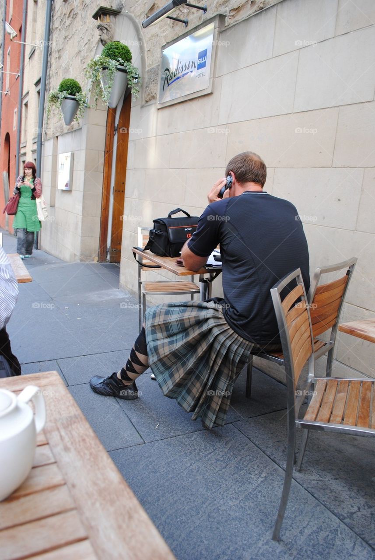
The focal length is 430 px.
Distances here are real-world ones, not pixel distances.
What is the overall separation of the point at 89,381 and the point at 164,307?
95 cm

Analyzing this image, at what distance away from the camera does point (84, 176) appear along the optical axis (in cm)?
737

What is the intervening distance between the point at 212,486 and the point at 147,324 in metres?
0.87

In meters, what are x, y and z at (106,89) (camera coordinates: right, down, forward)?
(-1.08, -2.53, 5.64)

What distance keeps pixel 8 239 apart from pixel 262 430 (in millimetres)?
13654

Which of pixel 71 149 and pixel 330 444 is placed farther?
pixel 71 149

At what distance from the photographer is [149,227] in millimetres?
4699

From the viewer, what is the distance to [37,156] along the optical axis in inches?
420

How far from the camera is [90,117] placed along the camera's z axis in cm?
723

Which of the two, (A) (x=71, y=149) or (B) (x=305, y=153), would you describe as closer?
(B) (x=305, y=153)

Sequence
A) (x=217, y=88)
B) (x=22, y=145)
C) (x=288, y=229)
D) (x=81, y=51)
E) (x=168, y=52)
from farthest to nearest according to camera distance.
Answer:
(x=22, y=145), (x=81, y=51), (x=168, y=52), (x=217, y=88), (x=288, y=229)

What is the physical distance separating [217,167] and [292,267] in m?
1.90

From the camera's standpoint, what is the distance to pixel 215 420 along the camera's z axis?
2.21m

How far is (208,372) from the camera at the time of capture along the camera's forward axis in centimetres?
218

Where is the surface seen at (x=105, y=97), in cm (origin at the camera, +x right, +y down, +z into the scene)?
(-110, -244, 569)

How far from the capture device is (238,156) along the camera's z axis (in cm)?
242

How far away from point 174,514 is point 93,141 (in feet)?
21.9

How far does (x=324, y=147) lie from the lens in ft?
8.86

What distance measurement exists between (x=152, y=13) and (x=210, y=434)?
15.7 ft

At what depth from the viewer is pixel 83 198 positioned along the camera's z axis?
7.44m

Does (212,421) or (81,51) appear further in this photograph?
(81,51)

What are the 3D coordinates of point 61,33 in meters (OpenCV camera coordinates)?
(-2.76, -5.37, 9.28)

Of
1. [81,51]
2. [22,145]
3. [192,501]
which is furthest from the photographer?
[22,145]
